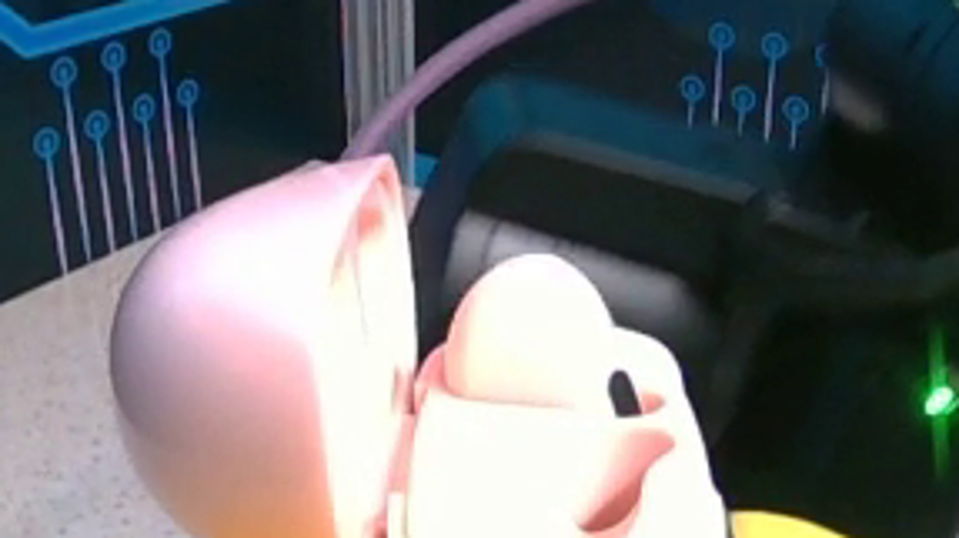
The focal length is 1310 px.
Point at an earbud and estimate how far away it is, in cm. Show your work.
Pixel: (529, 339)
Opposite edges: (454, 325), (614, 335)
Size in the image = √((614 - 454)² + (335 - 325)²) = 160 px
Actual size ≈ 1.1 cm
Depth = focal length · actual size / size in the image = 1310 · 1.1 / 160 = 9.0 cm
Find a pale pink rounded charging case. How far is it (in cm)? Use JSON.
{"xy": [542, 522], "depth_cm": 7.5}
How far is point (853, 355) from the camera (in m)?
0.238
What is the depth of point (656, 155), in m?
0.232
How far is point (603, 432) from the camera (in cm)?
8.3
